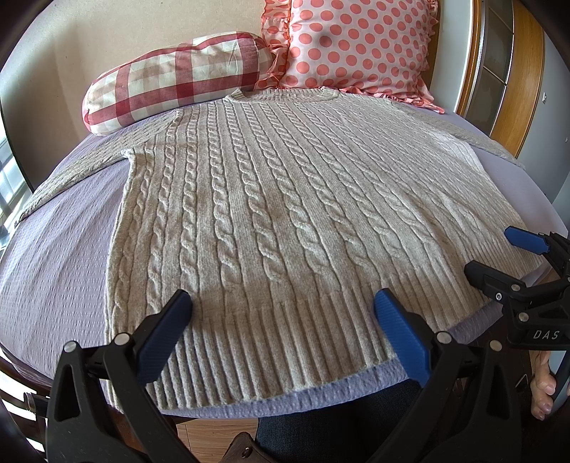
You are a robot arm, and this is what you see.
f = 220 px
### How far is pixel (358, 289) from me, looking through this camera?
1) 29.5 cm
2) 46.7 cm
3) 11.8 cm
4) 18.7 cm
3

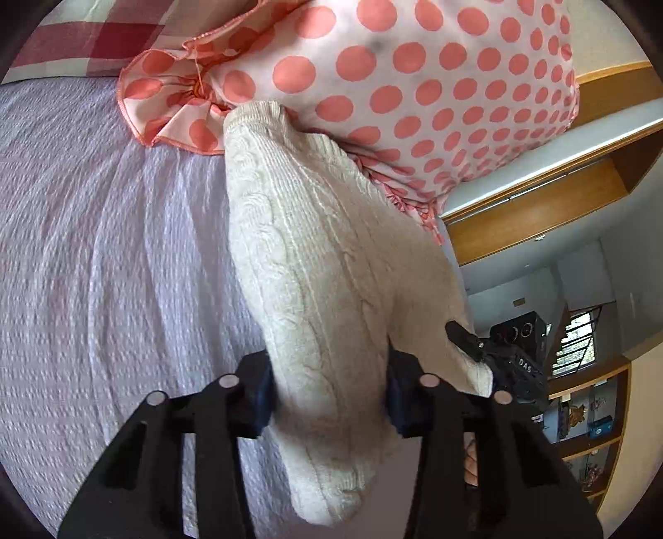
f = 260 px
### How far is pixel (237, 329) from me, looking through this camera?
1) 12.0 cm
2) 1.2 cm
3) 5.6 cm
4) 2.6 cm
1

